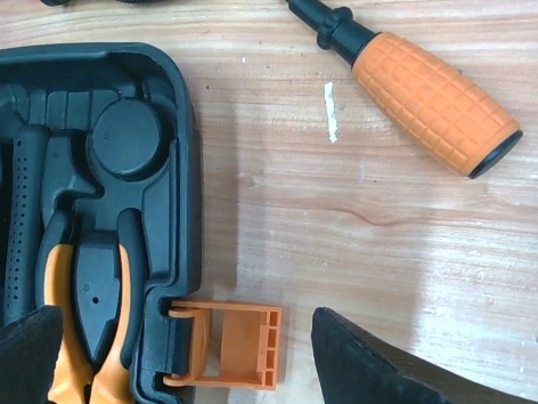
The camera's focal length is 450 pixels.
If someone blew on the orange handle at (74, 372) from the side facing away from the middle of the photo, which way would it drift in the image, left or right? right
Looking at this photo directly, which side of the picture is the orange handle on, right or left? left
